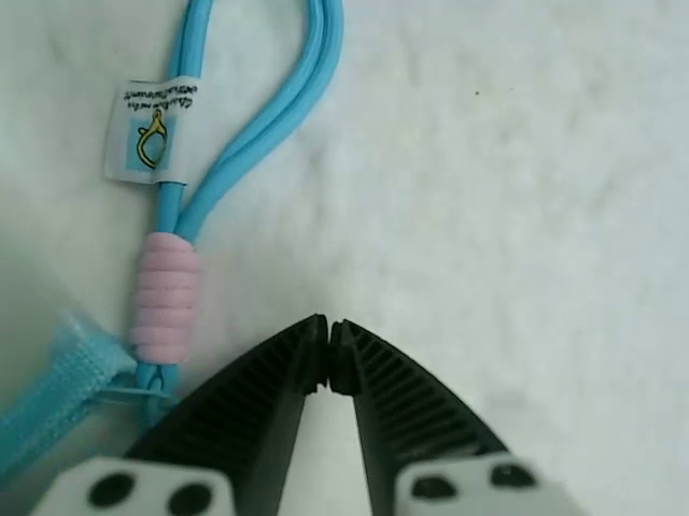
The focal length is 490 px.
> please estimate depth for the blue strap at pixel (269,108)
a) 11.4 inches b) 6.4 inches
b
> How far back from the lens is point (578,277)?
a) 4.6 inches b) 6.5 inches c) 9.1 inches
b
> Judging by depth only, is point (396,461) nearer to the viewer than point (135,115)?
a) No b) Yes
b
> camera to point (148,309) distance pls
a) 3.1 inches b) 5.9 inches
b
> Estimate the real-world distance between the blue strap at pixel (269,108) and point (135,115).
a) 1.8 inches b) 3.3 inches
a
